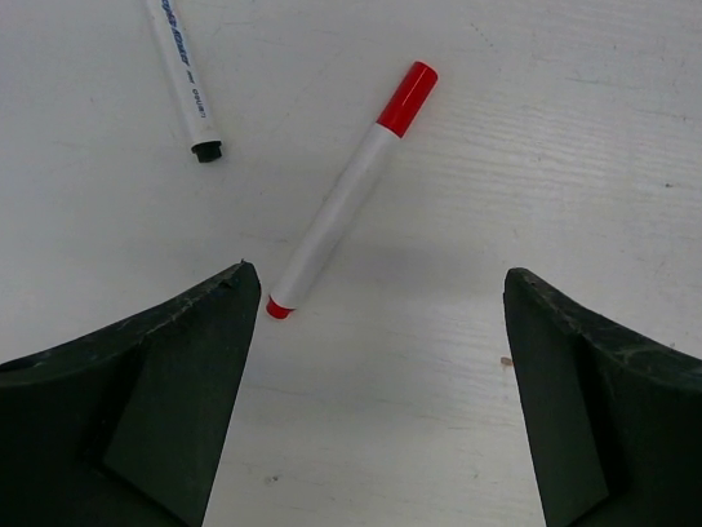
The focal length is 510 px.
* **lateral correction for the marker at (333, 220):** left
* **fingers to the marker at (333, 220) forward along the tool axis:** 2 inches
